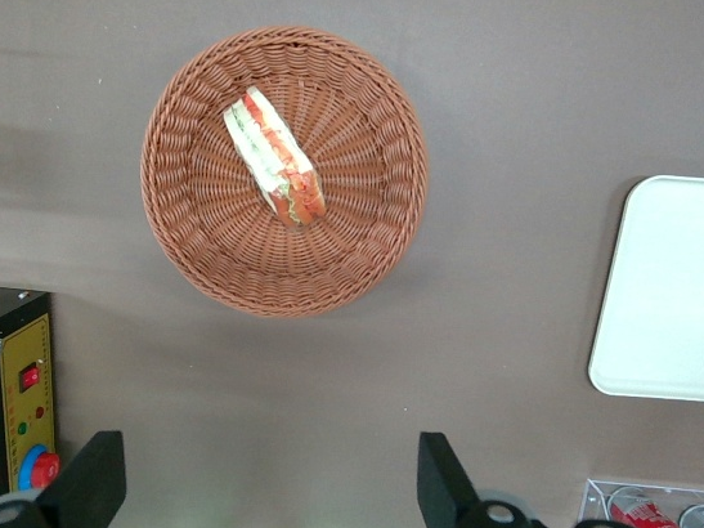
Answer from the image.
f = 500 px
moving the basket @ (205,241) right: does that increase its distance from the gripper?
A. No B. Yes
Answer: A.
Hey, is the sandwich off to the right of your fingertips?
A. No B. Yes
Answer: A.
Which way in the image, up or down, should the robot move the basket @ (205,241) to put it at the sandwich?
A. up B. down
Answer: A.
